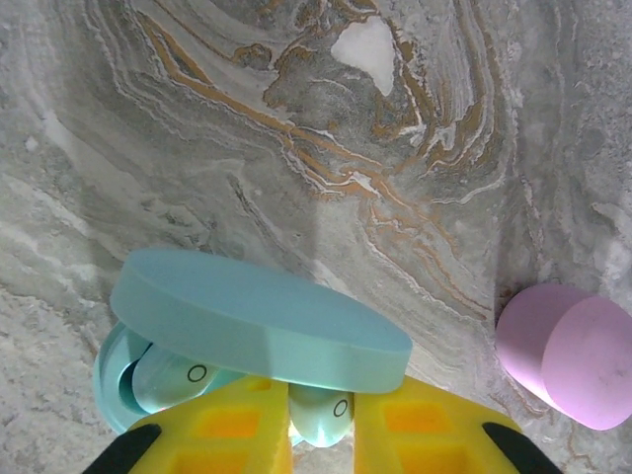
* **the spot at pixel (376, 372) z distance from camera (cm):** 7
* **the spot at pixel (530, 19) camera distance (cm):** 13
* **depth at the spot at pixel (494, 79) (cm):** 13
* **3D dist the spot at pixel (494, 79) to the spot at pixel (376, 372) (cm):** 11
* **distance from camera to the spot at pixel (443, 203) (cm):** 13
